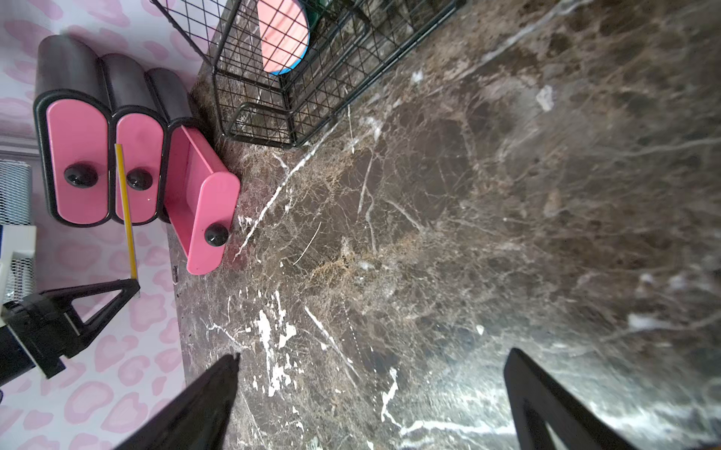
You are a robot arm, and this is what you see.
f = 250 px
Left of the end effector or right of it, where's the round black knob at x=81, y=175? Left.
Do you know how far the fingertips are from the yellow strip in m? 0.444 m.
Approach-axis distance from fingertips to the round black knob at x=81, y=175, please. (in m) 0.256 m.
